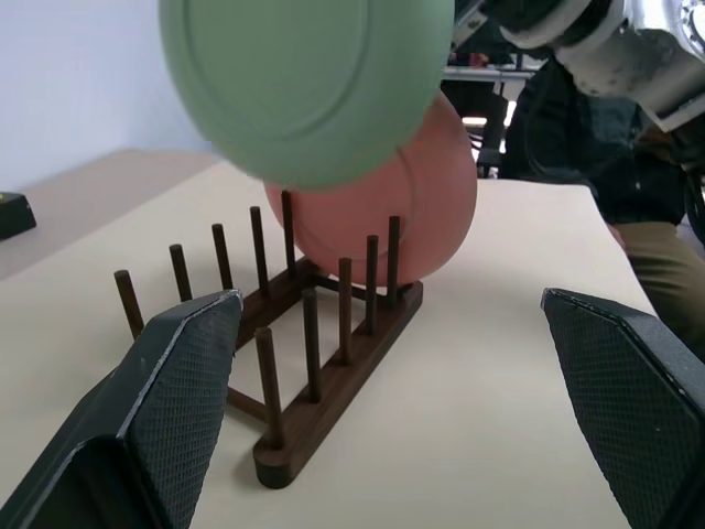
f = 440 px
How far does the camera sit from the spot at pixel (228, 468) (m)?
Roughly 0.242 m from the viewpoint.
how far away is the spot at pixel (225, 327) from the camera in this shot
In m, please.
That's 0.092 m.
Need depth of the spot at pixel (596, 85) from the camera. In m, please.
Its depth is about 0.290 m.
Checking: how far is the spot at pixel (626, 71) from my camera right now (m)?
It's roughly 0.277 m from the lens.
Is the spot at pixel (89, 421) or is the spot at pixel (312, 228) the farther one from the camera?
The spot at pixel (312, 228) is more distant.
